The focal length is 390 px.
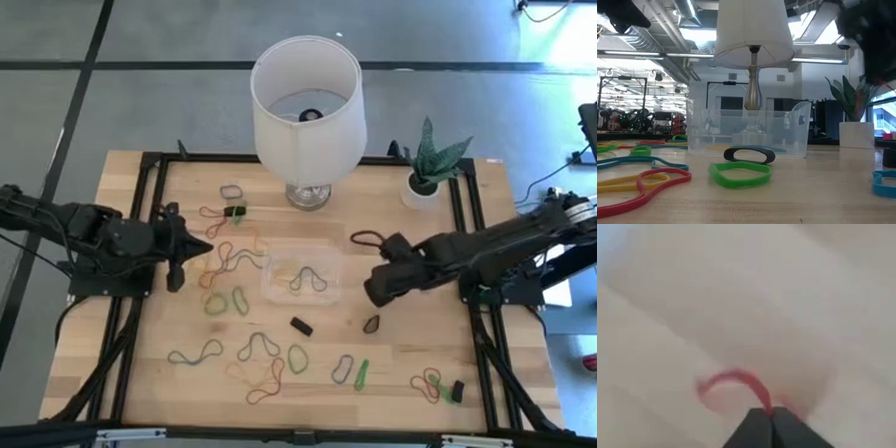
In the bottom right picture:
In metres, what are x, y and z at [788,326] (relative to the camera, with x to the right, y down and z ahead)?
(0.025, -0.005, 0.240)

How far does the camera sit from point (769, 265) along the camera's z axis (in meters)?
0.24

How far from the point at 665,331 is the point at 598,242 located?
2.62 inches

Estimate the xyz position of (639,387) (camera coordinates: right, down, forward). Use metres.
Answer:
(-0.065, 0.031, 0.236)

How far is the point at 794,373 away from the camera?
0.785 ft

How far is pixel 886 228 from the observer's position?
245mm

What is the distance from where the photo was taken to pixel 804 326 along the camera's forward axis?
24.1 centimetres

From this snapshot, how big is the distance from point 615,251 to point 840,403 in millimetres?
164

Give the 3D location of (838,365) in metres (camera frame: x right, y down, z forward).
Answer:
(0.055, 0.018, 0.240)

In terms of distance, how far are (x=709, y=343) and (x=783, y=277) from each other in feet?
0.20

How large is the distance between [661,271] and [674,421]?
0.09 meters

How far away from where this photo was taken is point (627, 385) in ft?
0.77

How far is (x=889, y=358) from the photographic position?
0.792ft

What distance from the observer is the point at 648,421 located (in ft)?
0.77

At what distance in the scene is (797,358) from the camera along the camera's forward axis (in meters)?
0.24

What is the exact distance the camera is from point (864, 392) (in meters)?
0.24

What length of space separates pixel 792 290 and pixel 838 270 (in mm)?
30

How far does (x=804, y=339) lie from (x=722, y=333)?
50 millimetres
